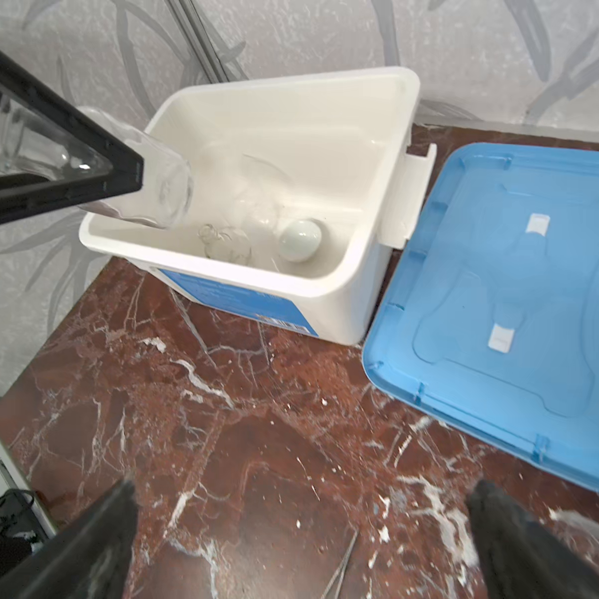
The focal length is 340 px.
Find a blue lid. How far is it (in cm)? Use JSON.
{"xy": [525, 338], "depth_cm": 33.7}
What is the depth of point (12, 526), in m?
0.43
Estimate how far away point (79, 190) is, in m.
0.14
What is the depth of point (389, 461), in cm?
33.3
